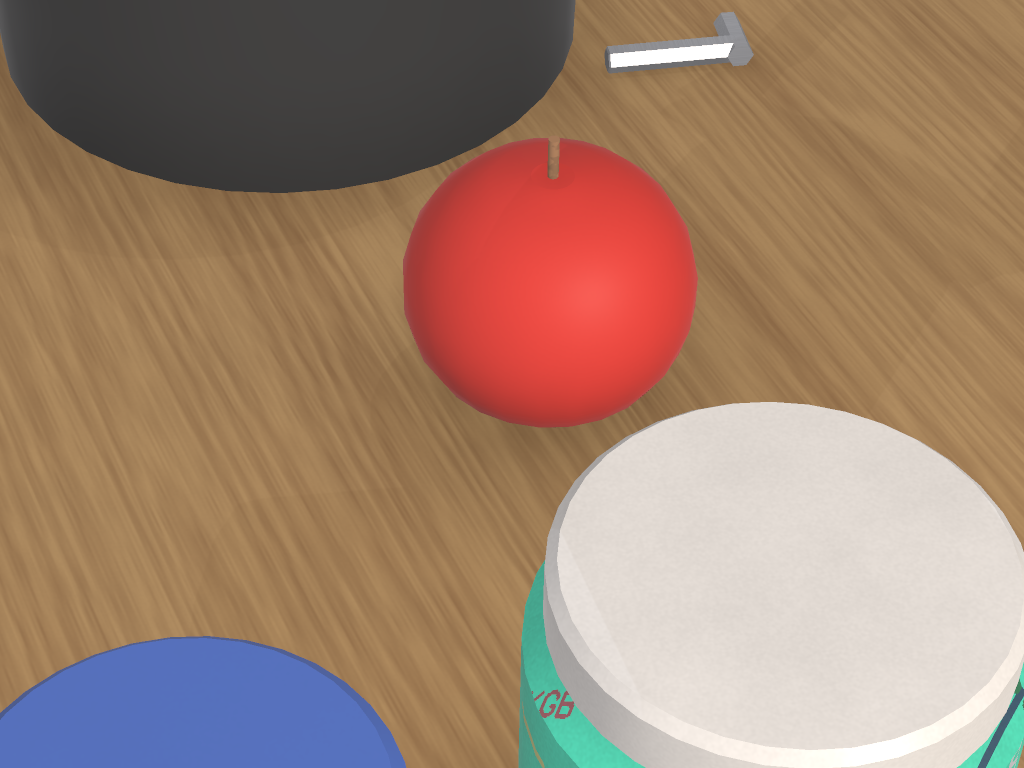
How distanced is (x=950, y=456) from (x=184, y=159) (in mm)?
212

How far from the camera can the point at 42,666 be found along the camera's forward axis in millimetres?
467

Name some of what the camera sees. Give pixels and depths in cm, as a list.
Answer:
- hex key (684, 50): 62.3 cm

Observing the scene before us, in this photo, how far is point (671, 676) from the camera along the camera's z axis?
1.128 feet

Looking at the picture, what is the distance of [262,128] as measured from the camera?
0.568m

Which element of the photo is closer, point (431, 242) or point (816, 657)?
point (816, 657)

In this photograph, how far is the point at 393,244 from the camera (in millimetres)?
569

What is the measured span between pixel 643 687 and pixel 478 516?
16.1cm

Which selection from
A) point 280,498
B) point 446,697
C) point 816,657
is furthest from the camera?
point 280,498

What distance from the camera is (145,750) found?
0.874 feet

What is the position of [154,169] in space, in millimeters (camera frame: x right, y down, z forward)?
(-95, -57, 586)

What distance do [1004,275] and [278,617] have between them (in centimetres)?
21.1

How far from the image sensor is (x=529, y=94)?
0.608 m

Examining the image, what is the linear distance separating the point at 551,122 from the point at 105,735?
36.4cm

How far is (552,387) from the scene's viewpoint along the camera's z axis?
1.598 ft

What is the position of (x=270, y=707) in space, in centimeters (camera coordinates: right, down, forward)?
(-3.0, 4.0, 27.1)

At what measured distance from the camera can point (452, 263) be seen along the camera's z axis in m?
0.485

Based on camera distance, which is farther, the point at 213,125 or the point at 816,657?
the point at 213,125
